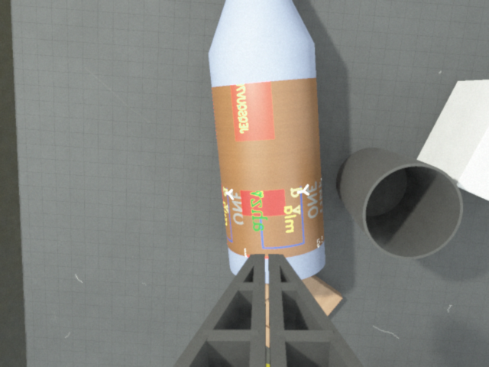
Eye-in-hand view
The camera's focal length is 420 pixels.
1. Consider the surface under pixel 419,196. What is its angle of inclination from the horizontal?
Roughly 88 degrees.
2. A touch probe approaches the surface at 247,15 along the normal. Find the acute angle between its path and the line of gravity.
Roughly 30 degrees.
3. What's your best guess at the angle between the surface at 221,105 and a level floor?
Roughly 55 degrees.
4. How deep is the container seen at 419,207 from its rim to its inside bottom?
Roughly 69 millimeters.
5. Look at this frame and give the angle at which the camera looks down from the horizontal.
Roughly 78 degrees.
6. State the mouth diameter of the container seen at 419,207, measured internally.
Roughly 48 millimeters.
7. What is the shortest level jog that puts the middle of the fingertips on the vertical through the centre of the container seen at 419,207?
Roughly 79 millimeters.
